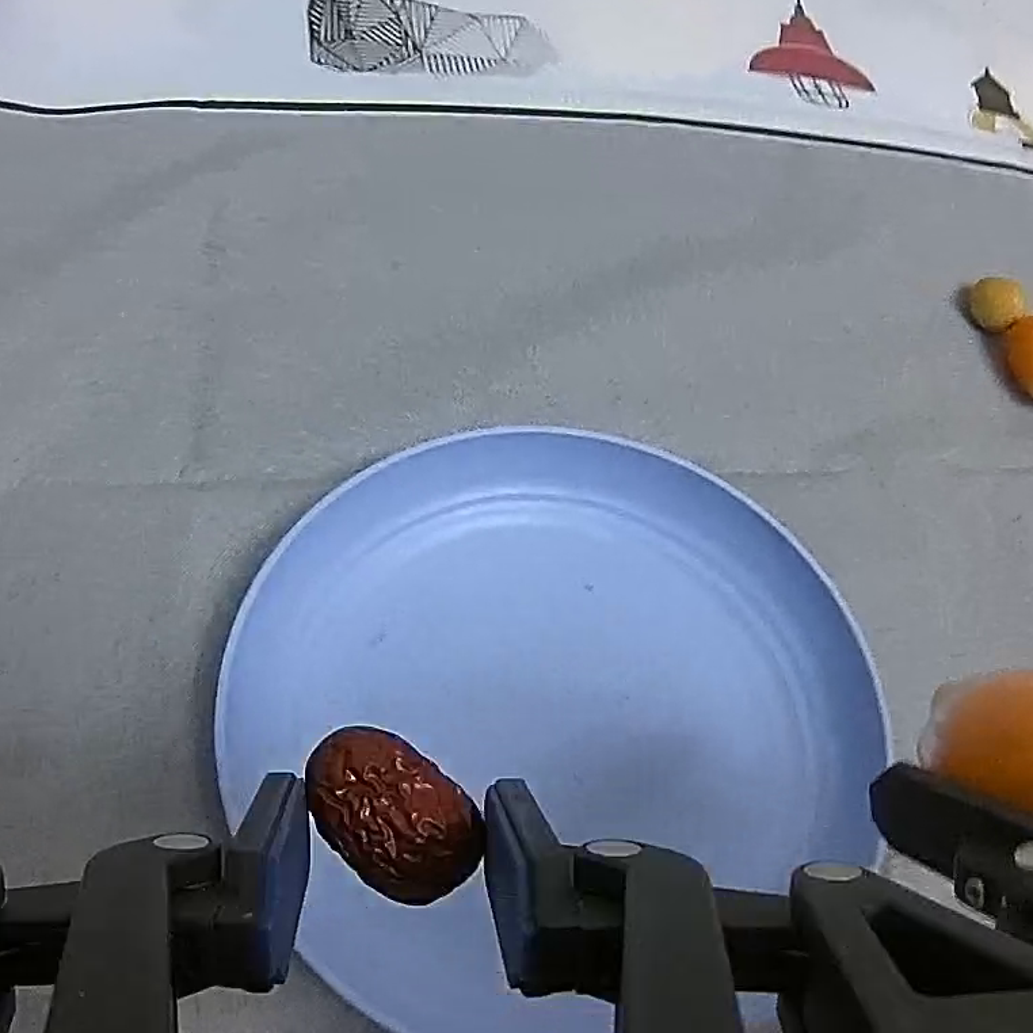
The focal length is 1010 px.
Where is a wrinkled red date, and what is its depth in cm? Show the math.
Pixel: (389, 809)
Opposite edges: (318, 746), (462, 882)
Apparent size = √((462 - 318)² + (882 - 746)²) = 198 px
True size ≈ 2.9 cm
Depth = focal length · true size / apparent size = 1010 · 2.9 / 198 = 14.8 cm
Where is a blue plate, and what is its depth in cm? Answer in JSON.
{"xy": [570, 613], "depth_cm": 31.4}
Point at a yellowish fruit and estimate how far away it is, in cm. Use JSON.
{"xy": [991, 301], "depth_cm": 39.5}
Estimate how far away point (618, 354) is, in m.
0.38
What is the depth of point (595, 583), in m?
0.32
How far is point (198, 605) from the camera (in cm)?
30.9
